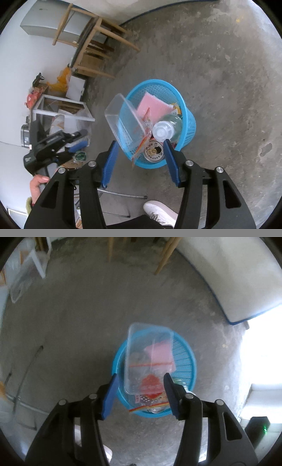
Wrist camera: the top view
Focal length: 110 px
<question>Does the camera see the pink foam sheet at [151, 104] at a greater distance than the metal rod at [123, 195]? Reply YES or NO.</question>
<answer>NO</answer>
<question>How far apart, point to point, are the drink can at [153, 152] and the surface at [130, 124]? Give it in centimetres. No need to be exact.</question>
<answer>about 12 centimetres</answer>
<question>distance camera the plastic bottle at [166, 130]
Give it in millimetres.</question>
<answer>about 177 millimetres</answer>
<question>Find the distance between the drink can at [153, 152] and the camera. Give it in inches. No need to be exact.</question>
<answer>about 10 inches</answer>
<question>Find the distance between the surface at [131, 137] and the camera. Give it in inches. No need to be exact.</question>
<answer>about 13 inches</answer>
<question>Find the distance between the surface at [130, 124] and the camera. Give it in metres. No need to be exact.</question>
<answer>about 0.33 metres</answer>
